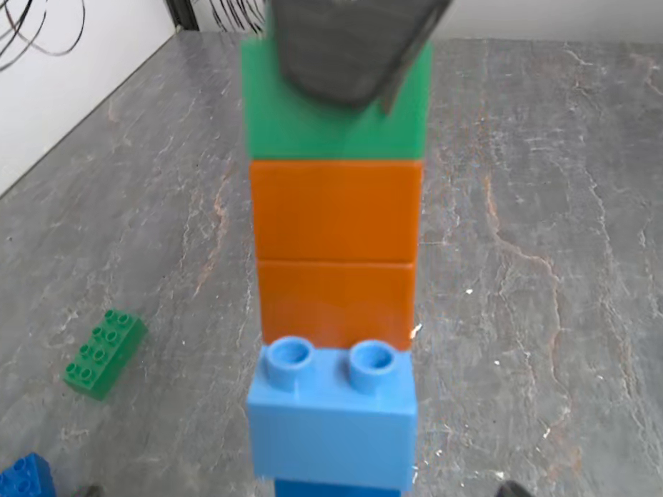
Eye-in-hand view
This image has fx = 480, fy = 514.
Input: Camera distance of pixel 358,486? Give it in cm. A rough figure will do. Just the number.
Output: 10
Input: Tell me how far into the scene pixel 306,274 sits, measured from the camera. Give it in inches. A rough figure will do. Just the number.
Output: 4
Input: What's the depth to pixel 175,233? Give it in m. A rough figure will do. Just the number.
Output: 0.47
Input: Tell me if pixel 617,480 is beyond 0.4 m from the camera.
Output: no
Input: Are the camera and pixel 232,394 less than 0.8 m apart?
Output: yes
